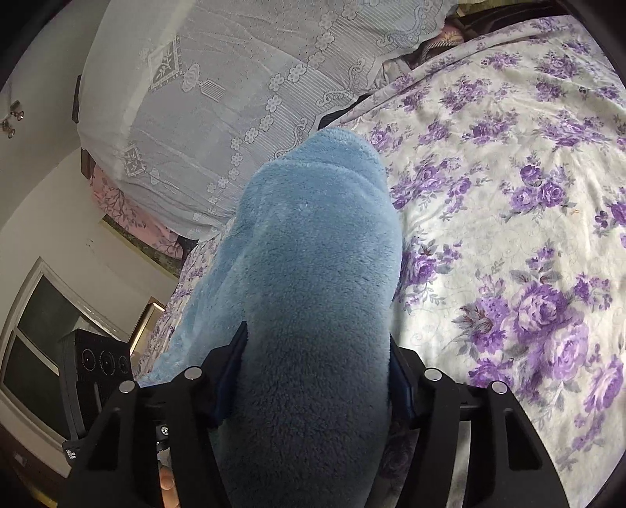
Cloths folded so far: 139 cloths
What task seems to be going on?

A gripper seems to be handling a fuzzy blue cloth on a bed, perhaps to fold it or move it.

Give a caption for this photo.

A black gripper reaches around a fluffy blue cloth lying on a purple floral sheet.

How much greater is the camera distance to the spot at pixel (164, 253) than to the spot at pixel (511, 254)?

131.1 centimetres.

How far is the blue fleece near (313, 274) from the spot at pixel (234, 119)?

66.7 centimetres.

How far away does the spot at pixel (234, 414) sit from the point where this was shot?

7.6 centimetres.

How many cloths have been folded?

139 cloths

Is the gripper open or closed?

Open

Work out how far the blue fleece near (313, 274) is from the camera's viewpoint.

10.5 centimetres.

